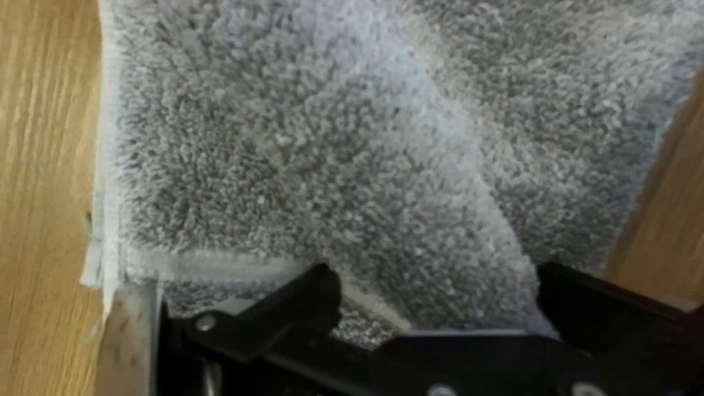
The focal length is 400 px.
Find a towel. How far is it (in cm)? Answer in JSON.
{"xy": [307, 143], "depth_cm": 11.9}
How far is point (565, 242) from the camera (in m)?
0.134
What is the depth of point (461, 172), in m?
0.118
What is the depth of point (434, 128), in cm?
11.7
